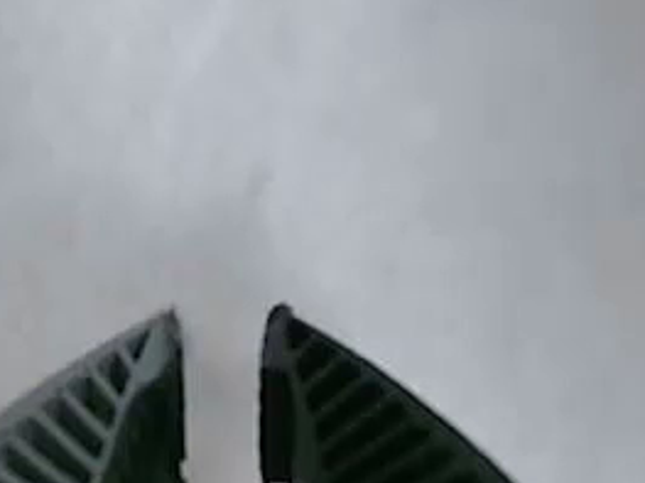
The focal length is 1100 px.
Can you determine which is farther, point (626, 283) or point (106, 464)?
point (626, 283)

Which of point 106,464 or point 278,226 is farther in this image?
point 278,226

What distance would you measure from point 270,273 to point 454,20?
4.6cm

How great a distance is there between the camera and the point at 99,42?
0.171 metres

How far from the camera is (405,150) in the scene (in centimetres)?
16.0

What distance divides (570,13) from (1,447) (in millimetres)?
99

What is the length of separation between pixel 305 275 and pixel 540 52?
0.152 feet

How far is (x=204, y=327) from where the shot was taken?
16.2 centimetres

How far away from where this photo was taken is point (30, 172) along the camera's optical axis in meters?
0.170

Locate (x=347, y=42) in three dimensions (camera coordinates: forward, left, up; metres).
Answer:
(0.164, -0.004, 0.030)

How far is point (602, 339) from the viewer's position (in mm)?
153

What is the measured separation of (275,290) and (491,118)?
39 mm

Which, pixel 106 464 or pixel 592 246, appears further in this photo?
pixel 592 246

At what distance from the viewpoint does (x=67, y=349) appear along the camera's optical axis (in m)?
0.165

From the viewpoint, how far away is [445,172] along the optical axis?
0.522 feet

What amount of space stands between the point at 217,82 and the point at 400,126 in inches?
1.14

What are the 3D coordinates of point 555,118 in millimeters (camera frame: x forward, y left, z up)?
(157, -33, 17)

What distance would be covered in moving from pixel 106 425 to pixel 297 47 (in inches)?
2.83

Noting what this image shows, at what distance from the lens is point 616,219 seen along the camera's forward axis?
6.07 inches

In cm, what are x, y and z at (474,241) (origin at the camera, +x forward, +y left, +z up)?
(15.7, -2.1, 0.0)

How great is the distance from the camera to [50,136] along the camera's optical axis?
17.0 cm
